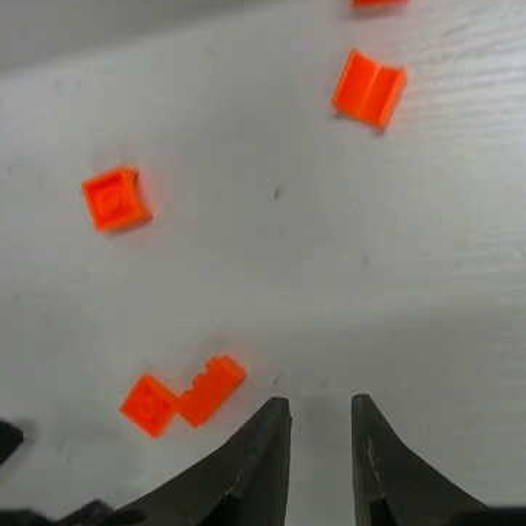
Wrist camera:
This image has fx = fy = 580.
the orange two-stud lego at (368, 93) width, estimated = 1.7 cm.
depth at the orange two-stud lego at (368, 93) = 15.9 cm.
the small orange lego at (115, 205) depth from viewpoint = 17.6 cm.
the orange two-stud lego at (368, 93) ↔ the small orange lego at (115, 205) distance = 8.3 cm.
